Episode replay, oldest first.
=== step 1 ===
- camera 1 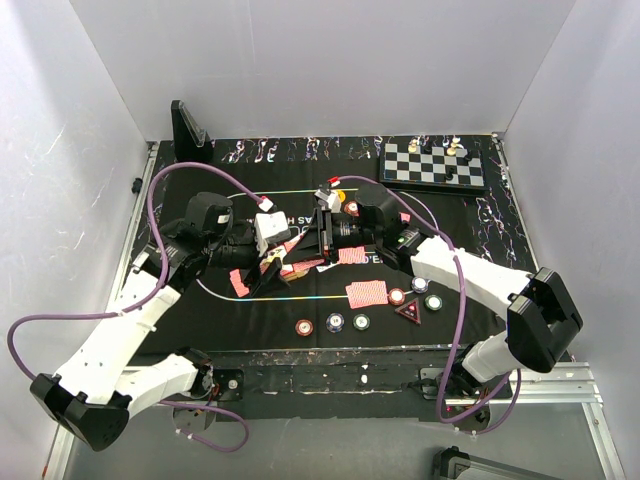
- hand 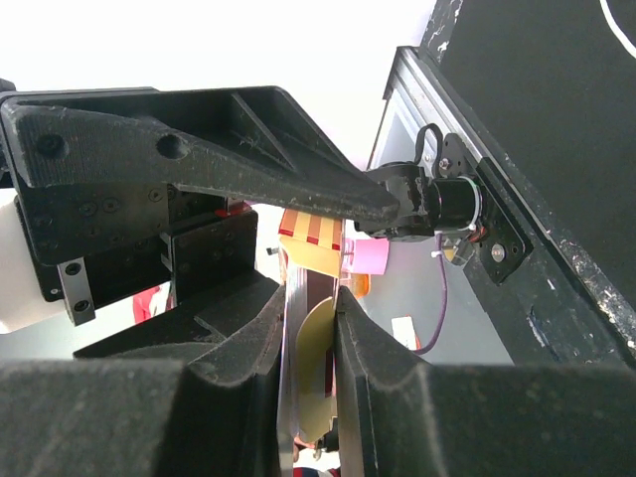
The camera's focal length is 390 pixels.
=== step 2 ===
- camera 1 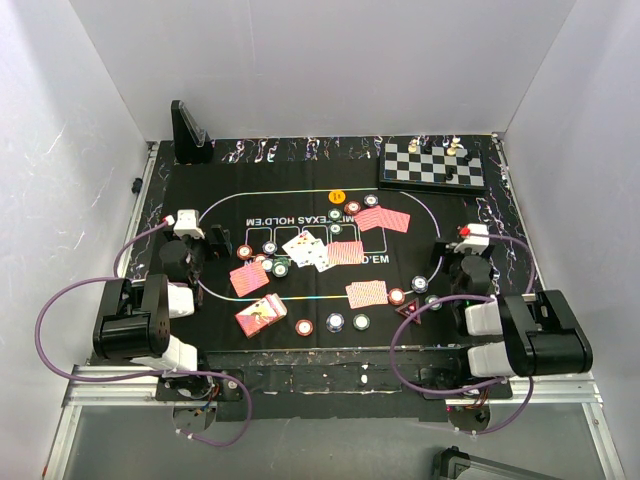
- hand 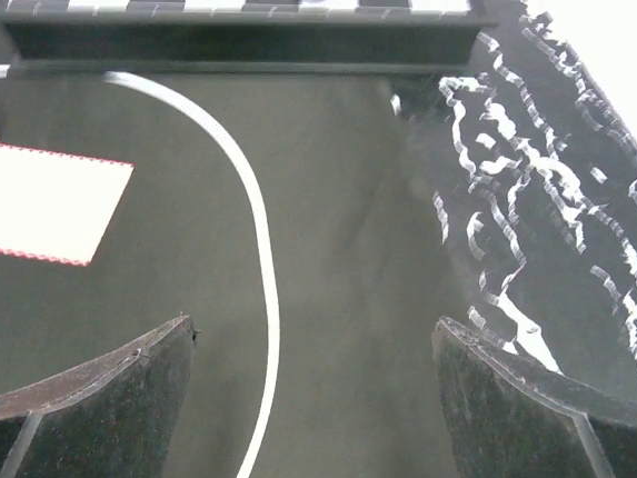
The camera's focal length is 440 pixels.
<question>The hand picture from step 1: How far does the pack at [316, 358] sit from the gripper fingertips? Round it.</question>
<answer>About 4 centimetres</answer>
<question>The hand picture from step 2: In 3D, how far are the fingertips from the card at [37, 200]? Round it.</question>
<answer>About 18 centimetres</answer>
